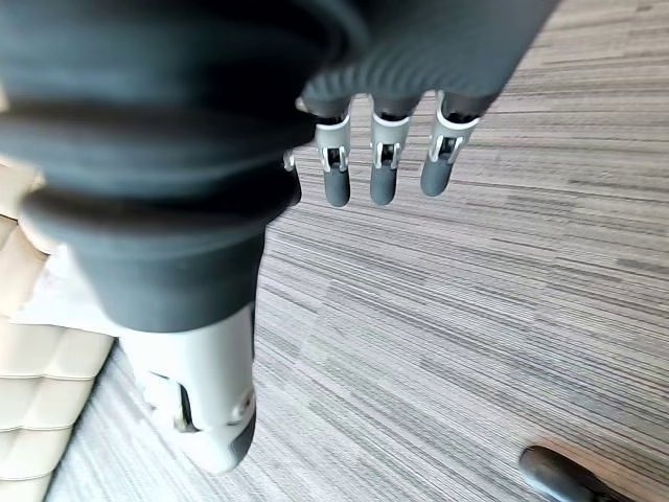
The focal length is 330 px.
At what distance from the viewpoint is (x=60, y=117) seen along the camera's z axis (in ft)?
0.15

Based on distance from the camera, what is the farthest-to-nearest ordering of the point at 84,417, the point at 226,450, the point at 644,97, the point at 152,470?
the point at 84,417 → the point at 152,470 → the point at 644,97 → the point at 226,450

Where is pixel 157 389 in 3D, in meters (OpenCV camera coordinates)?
(-0.034, 0.026, 0.070)

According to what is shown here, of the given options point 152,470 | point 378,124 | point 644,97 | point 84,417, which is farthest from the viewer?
point 84,417

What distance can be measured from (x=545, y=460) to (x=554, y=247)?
33.6 centimetres

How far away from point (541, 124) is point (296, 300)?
636mm

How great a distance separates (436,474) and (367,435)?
5.33 inches

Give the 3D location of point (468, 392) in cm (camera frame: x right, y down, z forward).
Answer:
(25.9, 21.7, 57.3)

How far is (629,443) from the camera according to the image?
17.67 inches

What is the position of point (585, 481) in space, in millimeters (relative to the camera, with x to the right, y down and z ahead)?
(371, 299, 455)

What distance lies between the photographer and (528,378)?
0.53m

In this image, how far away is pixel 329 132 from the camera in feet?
0.44

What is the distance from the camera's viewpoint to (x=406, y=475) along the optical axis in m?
0.59

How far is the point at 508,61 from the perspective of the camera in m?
0.08

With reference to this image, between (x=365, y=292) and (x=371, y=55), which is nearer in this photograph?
(x=371, y=55)

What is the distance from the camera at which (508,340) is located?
22.15 inches

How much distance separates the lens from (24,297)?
103.4 centimetres

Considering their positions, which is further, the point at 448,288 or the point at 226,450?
the point at 448,288

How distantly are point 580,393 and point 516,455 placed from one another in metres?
0.14

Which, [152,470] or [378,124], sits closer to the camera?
[378,124]

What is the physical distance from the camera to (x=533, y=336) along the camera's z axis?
0.55 metres

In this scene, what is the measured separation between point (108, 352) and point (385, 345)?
44.56 inches

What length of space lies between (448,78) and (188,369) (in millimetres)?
89
